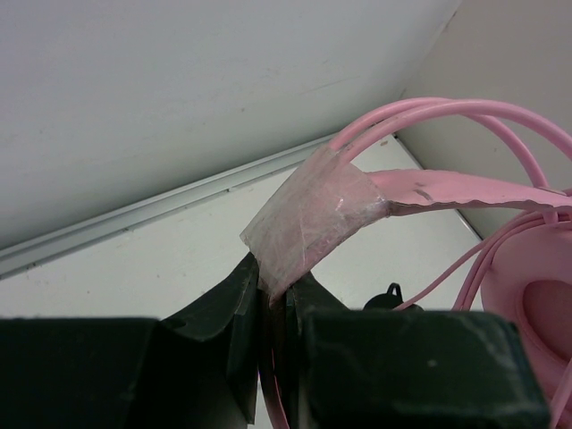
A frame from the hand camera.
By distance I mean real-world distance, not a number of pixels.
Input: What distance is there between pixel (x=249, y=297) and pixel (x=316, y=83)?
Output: 26.5 inches
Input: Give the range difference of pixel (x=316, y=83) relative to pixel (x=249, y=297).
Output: 23.7 inches
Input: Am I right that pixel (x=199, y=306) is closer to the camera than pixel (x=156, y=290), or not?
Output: yes
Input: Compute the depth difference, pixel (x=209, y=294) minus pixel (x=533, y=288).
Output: -2.8 inches
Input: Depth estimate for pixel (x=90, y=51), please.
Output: 15.5 inches
